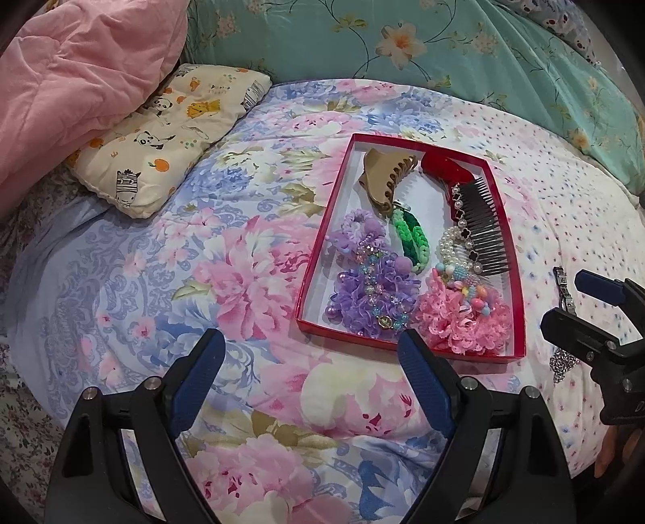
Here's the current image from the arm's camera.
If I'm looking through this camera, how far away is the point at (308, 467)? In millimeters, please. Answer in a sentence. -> The estimated depth of the point at (308, 467) from the camera is 135 mm.
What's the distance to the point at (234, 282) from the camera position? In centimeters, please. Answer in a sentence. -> The point at (234, 282) is at a depth of 24.0 cm.
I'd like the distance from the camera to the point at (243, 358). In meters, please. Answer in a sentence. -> The distance from the camera to the point at (243, 358) is 0.199 m.
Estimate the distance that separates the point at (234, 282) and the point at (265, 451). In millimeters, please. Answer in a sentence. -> The straight-line distance between the point at (234, 282) and the point at (265, 451) is 160 mm.
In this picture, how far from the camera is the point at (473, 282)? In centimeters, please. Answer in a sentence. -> The z-distance from the camera to the point at (473, 282) is 18.3 cm.
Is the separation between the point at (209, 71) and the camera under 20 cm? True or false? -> False.
